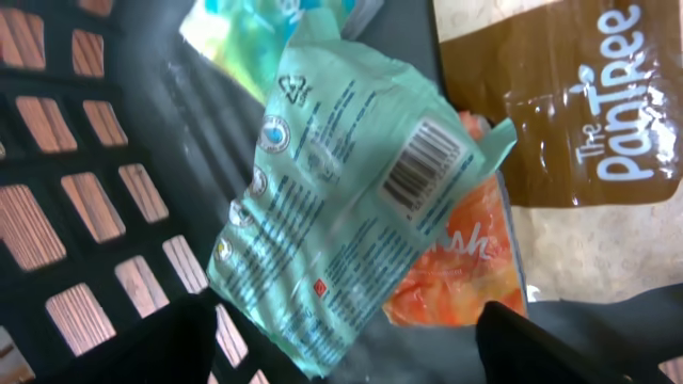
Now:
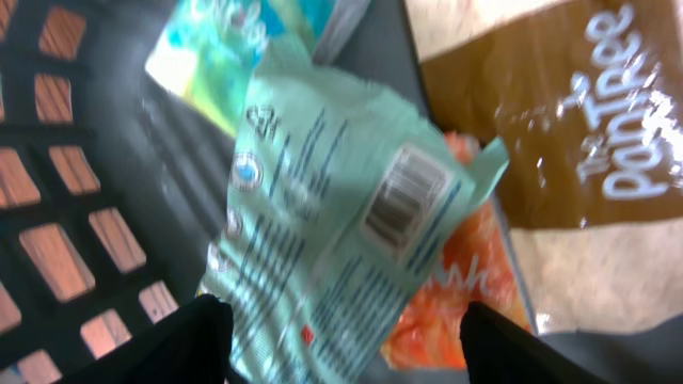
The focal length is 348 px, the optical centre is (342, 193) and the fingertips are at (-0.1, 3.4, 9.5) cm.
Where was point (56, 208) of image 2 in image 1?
[90, 158]
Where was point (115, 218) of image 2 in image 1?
[142, 173]
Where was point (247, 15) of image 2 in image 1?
out of view
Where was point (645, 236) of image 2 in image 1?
[629, 216]
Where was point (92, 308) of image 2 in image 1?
[123, 252]
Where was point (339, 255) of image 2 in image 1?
[357, 215]
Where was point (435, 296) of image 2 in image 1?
[438, 259]
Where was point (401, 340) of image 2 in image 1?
[402, 300]
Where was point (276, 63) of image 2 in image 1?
[309, 35]
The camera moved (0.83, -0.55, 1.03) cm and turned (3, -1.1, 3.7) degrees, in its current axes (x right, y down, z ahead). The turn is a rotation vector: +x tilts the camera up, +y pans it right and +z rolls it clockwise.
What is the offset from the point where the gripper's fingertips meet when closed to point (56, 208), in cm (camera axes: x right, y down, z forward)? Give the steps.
Same point in image 1: (90, 158)
Lens distortion: small
With the camera's turn undone = (90, 158) rotated by (-3, 1.1, -3.7) degrees = (100, 192)
Disparity in x = 100 - 56 = 44 px
Pixels from centre = 100 - 342 = -242 px
Depth = (focal length * move right - pixels from centre * move ahead) / disparity = (348 * 0.83 - (-242) * 1.03) / 44 = (288.84 - (-249.26)) / 44 = 538.1 / 44 = 12.2 cm
Right of the camera ~ -10.2 cm
Down from the camera ~ 0.5 cm
From the fingertips = (right, down, depth) - fingertips = (-10.2, 0.5, 12.2) - (-0.1, 3.4, 9.5) = (-10.1, -2.9, 2.7) cm
Between the fingers? no
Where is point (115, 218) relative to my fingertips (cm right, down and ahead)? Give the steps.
Same point in image 1: (142, 173)
Lens distortion: small
With the camera's turn undone = (142, 173) rotated by (-3, 1.1, -3.7) degrees = (151, 204)
Disparity in x = 151 - 115 = 36 px
Pixels from centre = 151 - 342 = -191 px
Depth = (focal length * move right - pixels from centre * move ahead) / disparity = (348 * 0.83 - (-191) * 1.03) / 36 = (288.84 - (-196.73)) / 36 = 485.57 / 36 = 13.5 cm
Right of the camera = (x - centre x) * depth / focal length = (115 - 342) * 13.5 / 348 = -8.8 cm
Down from the camera = (y - centre y) * depth / focal length = (218 - 193) * 13.5 / 348 = 1.0 cm
From the fingertips = (right, down, depth) - fingertips = (-8.8, 1.0, 13.5) - (-0.1, 3.4, 9.5) = (-8.7, -2.4, 4.0) cm
Between the fingers? no
